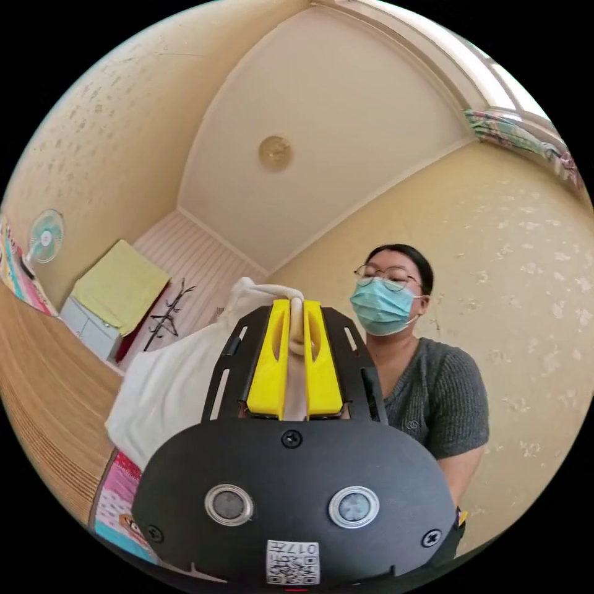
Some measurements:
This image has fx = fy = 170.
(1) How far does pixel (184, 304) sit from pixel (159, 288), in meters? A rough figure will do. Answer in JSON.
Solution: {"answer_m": 0.53}
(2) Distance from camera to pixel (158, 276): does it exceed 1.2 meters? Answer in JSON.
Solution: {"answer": true}
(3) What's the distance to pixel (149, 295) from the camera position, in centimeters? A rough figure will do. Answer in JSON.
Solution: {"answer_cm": 208}
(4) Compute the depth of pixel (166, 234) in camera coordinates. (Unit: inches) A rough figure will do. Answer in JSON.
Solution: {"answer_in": 108}
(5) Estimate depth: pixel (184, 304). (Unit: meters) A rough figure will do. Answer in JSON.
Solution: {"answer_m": 2.63}
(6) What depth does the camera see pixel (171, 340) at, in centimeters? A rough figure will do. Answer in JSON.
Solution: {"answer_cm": 230}
